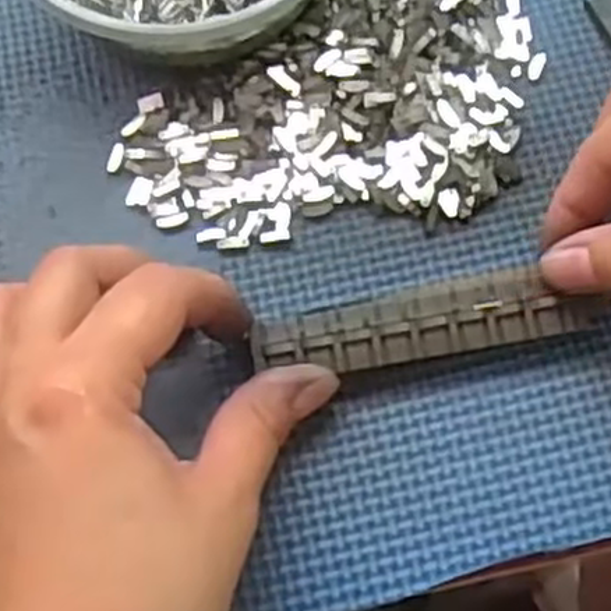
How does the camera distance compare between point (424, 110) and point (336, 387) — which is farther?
point (424, 110)

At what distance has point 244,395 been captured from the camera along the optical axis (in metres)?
0.279

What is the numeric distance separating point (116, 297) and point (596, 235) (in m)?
0.135

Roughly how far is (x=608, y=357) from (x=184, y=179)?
0.142 m

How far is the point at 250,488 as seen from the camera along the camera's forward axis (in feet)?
0.859

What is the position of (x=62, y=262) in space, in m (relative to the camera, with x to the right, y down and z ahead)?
(-0.066, -0.012, 0.274)

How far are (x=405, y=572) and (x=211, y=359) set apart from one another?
0.083m

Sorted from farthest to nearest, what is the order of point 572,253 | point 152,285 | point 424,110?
1. point 424,110
2. point 572,253
3. point 152,285

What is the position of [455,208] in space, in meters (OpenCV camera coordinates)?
(0.047, -0.031, 0.317)

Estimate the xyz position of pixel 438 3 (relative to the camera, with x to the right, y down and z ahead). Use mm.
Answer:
(45, -101, 331)

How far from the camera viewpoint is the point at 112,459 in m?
0.236

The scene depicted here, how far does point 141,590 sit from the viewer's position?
227mm

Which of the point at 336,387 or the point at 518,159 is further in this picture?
the point at 518,159

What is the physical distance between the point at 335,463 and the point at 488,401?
49mm

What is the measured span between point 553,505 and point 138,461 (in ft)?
0.402

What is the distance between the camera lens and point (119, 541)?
0.749 ft

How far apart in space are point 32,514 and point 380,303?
0.116 metres

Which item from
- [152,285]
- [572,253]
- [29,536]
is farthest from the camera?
[572,253]

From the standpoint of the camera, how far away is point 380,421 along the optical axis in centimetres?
29.7

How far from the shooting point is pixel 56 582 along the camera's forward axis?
0.744 feet

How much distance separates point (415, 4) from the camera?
329mm

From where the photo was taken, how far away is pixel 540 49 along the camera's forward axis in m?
0.338
